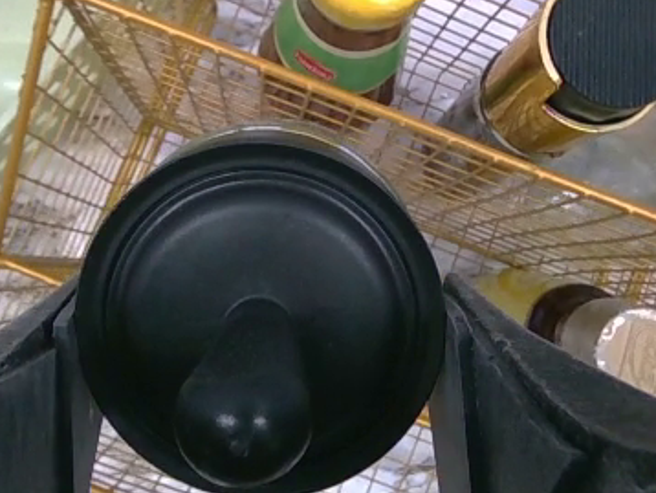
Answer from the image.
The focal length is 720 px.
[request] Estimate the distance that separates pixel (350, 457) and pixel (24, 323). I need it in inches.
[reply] I'd say 2 inches.
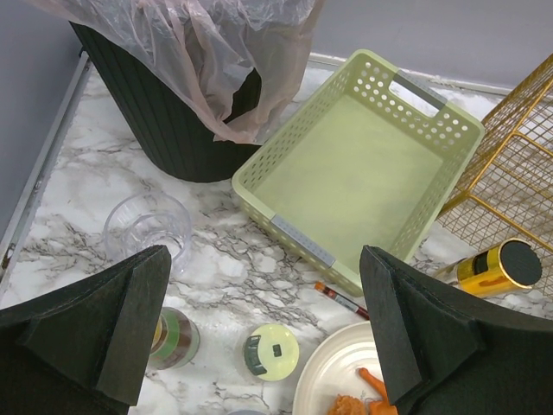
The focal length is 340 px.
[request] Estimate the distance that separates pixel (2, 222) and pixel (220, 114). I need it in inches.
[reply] I'd say 13 inches.
